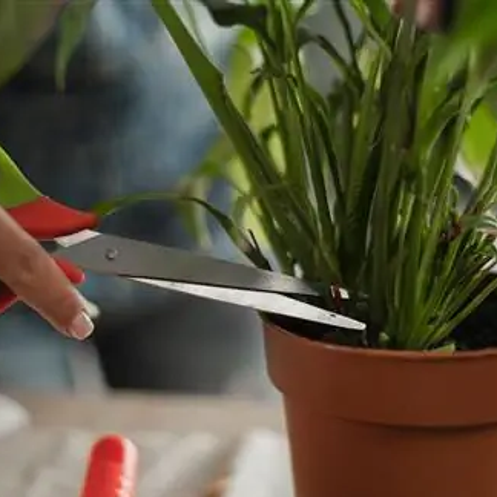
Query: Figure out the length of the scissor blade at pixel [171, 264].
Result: Around 11 cm long.
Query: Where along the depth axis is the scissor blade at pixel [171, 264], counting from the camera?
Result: It's roughly 77 cm from the lens.
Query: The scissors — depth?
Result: Maybe 76 cm.
